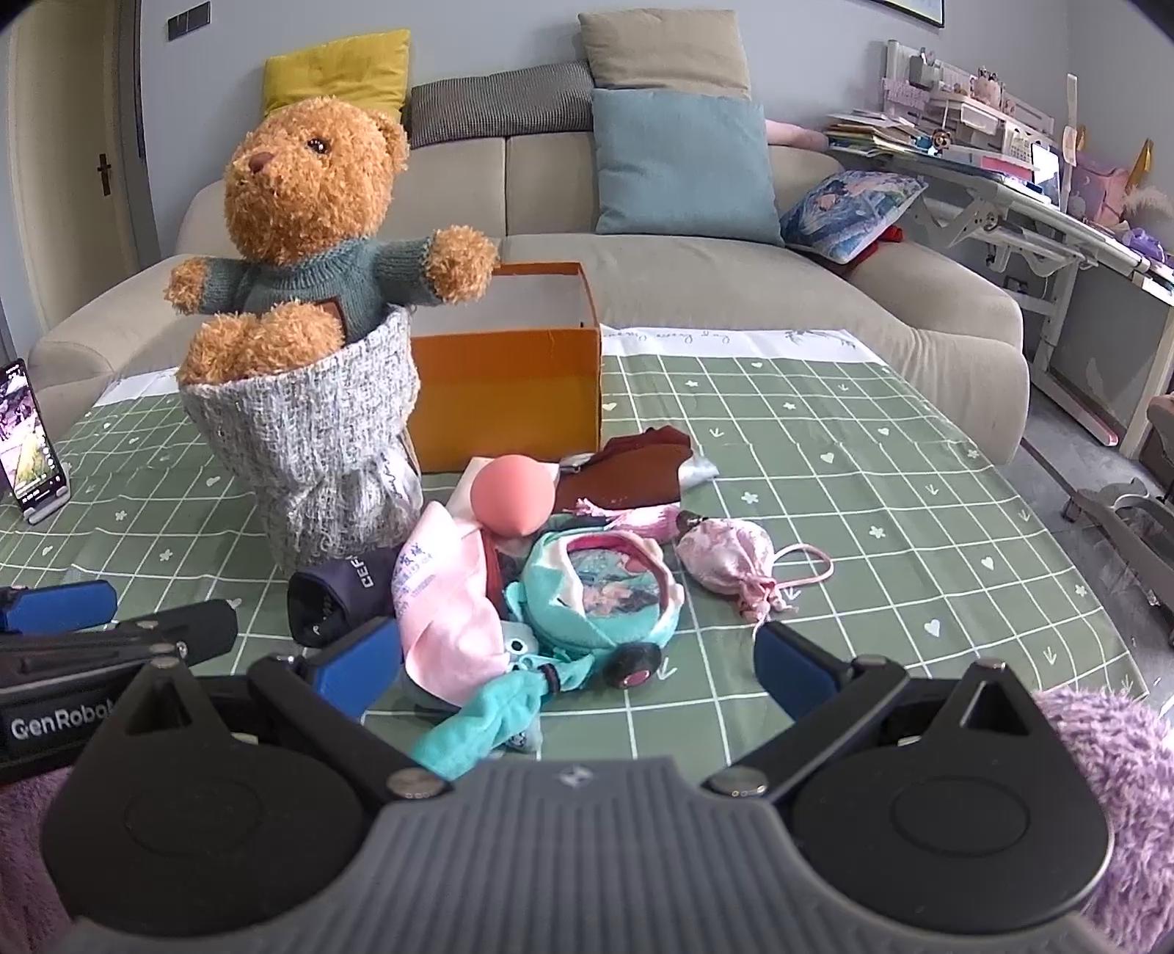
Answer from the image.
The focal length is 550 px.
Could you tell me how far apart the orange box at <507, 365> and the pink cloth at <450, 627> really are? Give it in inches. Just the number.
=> 7.8
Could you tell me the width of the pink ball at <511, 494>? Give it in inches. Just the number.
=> 2.0
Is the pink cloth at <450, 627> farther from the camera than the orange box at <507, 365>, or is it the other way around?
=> orange box
